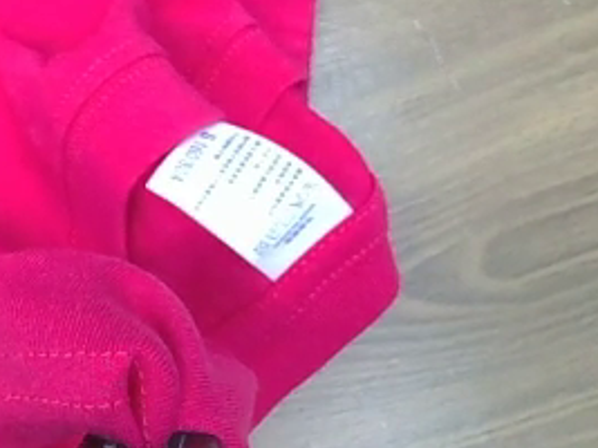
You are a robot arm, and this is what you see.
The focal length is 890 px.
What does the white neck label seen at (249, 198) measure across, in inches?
1.0 inches
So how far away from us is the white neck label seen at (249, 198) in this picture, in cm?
19.2 centimetres
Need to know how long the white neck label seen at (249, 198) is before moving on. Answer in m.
0.037 metres
